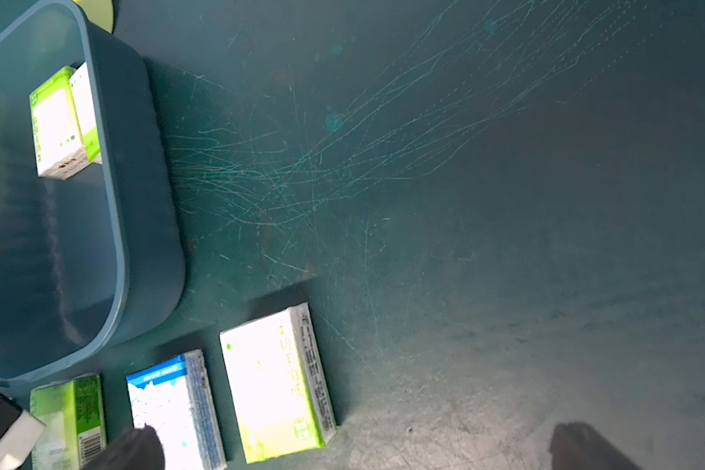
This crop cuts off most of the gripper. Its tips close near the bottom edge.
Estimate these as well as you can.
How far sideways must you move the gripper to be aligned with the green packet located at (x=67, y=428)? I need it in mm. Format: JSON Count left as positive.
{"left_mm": 210}
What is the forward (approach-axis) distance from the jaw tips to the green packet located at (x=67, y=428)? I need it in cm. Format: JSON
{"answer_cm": 15.1}
